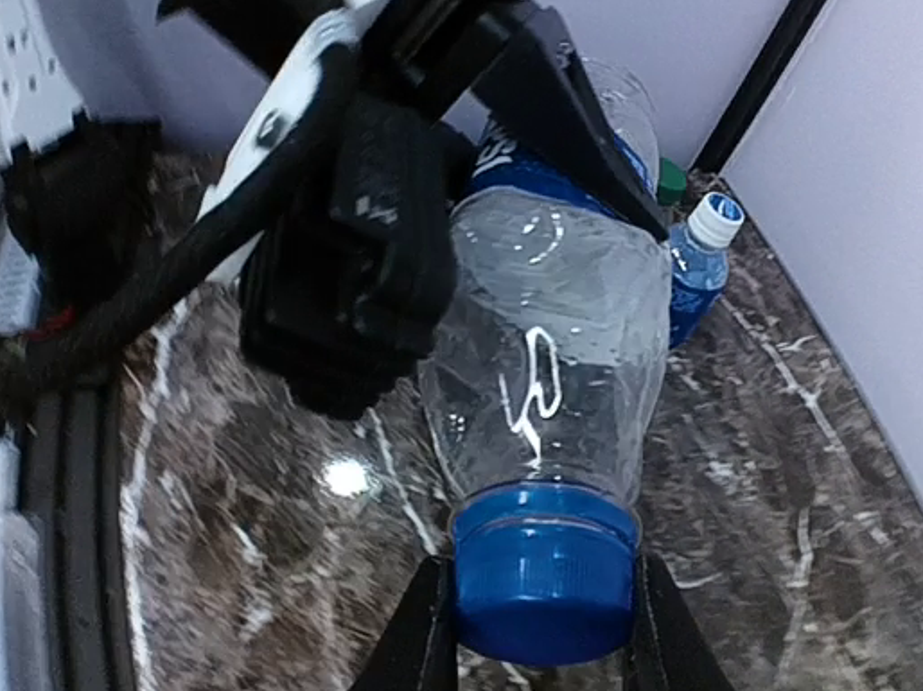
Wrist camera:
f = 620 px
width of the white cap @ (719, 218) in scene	2.9cm
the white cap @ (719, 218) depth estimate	36.7cm
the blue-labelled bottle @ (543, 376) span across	4.5cm
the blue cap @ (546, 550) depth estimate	8.5cm
